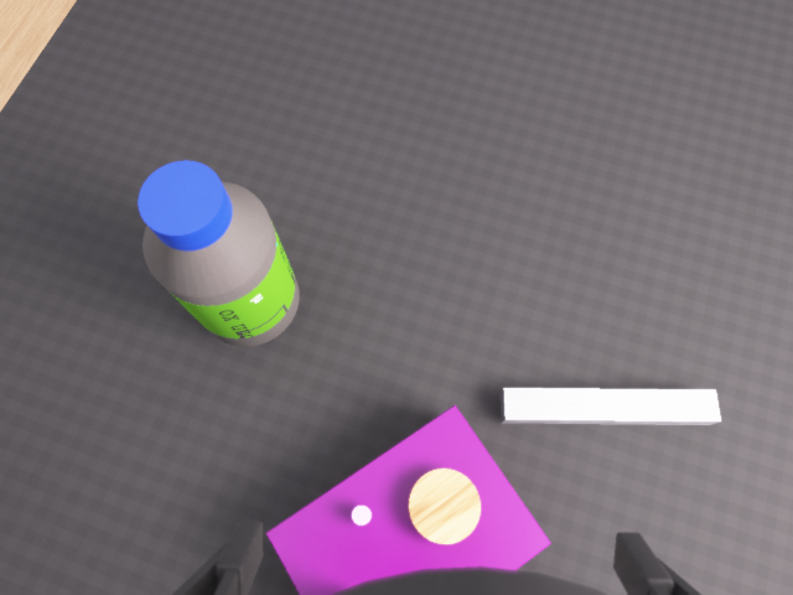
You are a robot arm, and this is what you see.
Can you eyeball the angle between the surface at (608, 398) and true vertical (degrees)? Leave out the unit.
90
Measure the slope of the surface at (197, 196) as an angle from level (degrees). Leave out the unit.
0
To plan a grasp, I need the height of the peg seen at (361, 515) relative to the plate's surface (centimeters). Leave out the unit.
0.8
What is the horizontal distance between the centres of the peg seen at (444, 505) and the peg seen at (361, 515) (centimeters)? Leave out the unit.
3.4
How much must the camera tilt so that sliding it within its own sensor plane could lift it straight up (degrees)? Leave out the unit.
70
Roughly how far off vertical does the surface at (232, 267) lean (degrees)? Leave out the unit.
32
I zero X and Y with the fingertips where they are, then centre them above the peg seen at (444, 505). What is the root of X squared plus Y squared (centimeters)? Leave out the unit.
1.4
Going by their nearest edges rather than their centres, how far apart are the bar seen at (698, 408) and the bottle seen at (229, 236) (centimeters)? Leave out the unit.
11.0
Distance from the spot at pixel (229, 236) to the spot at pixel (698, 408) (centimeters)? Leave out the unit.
22.2
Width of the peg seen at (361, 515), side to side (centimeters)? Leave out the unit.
0.7
